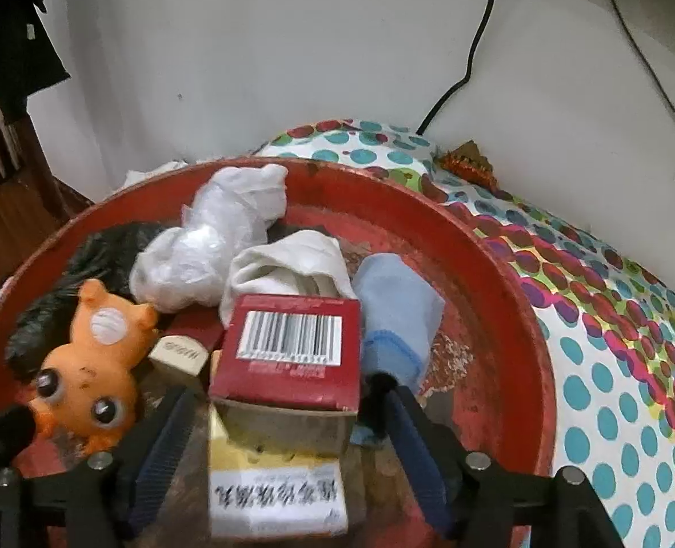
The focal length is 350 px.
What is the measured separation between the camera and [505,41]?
26.5 cm

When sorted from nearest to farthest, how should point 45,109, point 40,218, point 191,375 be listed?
point 191,375
point 45,109
point 40,218

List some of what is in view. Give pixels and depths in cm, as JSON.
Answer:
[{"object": "yellow box", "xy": [274, 495], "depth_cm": 10.9}, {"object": "red box", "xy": [288, 352], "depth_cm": 10.3}, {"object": "tray", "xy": [511, 312], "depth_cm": 18.5}]

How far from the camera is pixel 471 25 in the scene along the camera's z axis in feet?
0.892

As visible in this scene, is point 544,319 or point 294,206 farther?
point 294,206

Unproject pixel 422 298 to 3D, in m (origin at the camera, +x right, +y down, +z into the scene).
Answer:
(0.040, 0.011, 0.162)

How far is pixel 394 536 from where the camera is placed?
0.124 m

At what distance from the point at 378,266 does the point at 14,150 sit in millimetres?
2676

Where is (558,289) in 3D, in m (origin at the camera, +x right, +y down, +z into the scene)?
(0.185, 0.010, 0.251)

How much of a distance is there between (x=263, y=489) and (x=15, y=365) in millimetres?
148

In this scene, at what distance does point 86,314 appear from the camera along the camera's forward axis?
0.454 ft

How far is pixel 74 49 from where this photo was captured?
60.8 centimetres

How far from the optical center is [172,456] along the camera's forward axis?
0.257 ft

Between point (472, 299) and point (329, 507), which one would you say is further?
point (472, 299)

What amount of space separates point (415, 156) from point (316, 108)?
178mm

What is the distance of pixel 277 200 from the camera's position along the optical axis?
240 millimetres

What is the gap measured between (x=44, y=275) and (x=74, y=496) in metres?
0.206

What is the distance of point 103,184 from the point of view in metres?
0.970
